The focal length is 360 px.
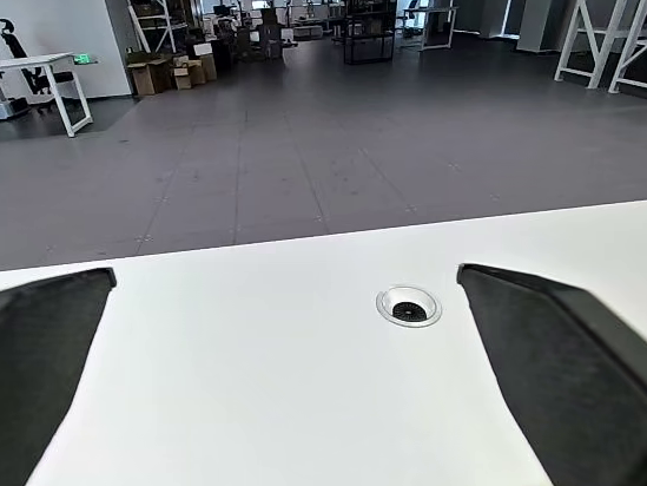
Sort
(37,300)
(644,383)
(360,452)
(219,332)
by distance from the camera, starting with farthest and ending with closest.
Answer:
(219,332) > (360,452) > (37,300) > (644,383)

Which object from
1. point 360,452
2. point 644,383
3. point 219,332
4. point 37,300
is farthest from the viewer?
point 219,332

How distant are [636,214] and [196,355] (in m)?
0.59

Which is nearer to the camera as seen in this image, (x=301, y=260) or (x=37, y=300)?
(x=37, y=300)

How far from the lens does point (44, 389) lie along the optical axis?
6.9 cm

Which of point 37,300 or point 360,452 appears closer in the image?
point 37,300

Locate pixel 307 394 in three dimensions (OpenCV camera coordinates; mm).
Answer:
(-14, 124, 283)

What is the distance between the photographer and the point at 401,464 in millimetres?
232

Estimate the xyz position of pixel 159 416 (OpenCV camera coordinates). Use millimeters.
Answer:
(-130, 138, 271)

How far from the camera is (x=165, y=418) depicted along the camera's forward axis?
0.27 meters

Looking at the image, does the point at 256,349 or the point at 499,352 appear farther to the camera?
the point at 256,349

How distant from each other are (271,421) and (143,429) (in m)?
0.10

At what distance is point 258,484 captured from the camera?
0.23 metres

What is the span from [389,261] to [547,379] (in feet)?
1.22

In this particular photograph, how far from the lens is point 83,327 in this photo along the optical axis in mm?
84

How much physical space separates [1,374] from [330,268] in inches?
14.70

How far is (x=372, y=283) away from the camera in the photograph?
0.40 metres

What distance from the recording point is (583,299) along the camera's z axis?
0.06 metres

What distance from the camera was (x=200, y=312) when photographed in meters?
0.37

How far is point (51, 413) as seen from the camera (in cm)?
7.0

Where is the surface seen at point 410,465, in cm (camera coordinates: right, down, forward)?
(5.9, 15.0, 23.2)

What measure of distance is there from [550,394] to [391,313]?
30.0cm
